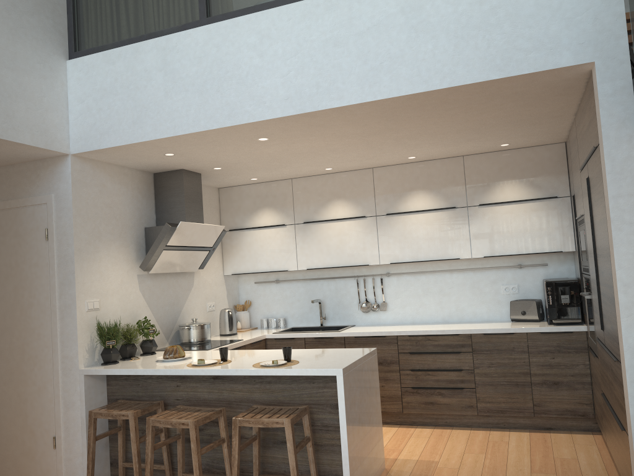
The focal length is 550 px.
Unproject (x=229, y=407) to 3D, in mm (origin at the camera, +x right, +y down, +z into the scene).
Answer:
(-595, 1150, 3729)

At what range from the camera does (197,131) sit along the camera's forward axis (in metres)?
3.63

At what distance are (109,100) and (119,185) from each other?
0.81 m

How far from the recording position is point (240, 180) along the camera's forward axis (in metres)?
5.58

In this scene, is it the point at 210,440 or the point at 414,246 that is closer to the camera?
the point at 210,440

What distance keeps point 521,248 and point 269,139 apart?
8.04ft

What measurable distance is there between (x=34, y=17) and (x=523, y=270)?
14.8 feet

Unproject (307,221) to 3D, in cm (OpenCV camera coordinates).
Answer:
(-10, -17, 557)

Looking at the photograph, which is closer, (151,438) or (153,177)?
(151,438)

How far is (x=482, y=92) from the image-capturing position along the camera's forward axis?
3.19 meters

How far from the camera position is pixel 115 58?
3.89 m

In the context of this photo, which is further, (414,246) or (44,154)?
(414,246)

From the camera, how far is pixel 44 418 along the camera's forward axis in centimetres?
401

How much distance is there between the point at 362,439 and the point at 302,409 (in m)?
0.46

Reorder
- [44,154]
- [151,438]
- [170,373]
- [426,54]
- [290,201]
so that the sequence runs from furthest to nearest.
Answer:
[290,201] → [44,154] → [170,373] → [151,438] → [426,54]

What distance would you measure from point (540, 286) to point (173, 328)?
340cm

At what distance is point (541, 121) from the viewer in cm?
398

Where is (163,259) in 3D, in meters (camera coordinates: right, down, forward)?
(-1.31, 0.18, 4.67)

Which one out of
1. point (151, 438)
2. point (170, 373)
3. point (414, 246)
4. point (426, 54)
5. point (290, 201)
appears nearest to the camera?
point (426, 54)

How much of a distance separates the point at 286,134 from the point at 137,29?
1299mm

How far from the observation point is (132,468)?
3.99 metres

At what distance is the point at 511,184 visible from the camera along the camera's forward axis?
4896 millimetres

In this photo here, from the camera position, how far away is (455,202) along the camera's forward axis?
5060mm
